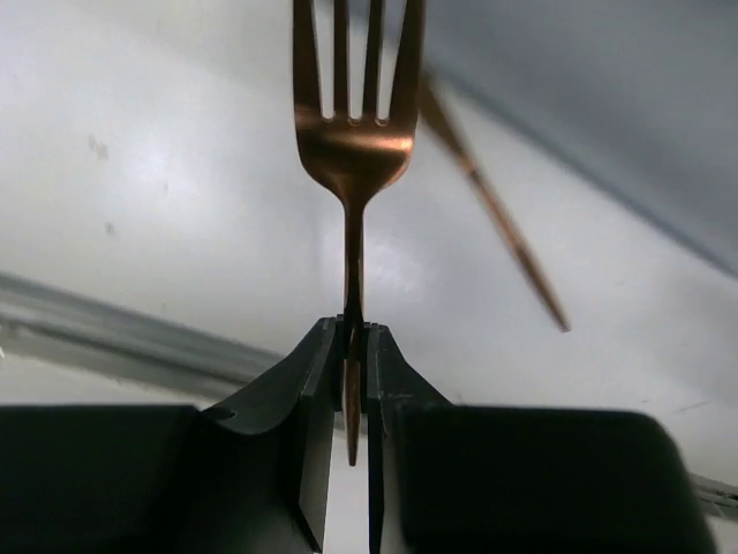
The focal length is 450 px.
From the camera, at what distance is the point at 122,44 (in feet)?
0.592

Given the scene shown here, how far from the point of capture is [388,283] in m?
0.265

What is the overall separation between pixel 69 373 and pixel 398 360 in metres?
0.231

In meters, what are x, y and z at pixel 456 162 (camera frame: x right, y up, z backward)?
(0.044, 0.061, -0.231)

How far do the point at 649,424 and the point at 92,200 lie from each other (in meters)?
0.238

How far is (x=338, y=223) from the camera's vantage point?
0.785 ft

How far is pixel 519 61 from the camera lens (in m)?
0.203

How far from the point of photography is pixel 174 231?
227 mm

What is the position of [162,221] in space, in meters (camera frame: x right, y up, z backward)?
(-0.102, 0.030, -0.223)

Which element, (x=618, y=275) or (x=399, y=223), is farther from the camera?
(x=618, y=275)

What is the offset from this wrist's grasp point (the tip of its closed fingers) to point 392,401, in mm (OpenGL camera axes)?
(10, -5, 66)

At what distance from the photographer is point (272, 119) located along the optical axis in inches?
8.10

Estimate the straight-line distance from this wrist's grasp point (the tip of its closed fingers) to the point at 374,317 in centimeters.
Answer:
12.8

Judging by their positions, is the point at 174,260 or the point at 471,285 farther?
the point at 471,285

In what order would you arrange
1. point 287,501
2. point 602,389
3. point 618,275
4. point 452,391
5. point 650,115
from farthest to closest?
point 602,389, point 452,391, point 618,275, point 650,115, point 287,501

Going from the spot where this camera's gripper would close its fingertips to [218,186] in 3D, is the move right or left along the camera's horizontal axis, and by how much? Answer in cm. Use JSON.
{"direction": "left", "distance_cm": 6.7}

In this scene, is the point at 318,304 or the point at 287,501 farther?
the point at 318,304

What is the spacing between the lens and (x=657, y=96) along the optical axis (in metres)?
0.224

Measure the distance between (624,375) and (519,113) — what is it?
239 millimetres

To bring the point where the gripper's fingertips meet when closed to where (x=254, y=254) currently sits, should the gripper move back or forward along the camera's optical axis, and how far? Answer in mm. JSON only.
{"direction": "forward", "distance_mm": 91}

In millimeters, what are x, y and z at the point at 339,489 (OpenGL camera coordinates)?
(-23, -164, -355)

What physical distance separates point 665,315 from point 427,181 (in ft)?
0.703

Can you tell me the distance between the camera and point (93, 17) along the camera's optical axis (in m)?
0.174

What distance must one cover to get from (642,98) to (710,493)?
475 millimetres

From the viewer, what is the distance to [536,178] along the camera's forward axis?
244 millimetres

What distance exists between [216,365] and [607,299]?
0.844ft

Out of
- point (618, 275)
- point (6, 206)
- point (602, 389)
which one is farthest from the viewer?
point (602, 389)
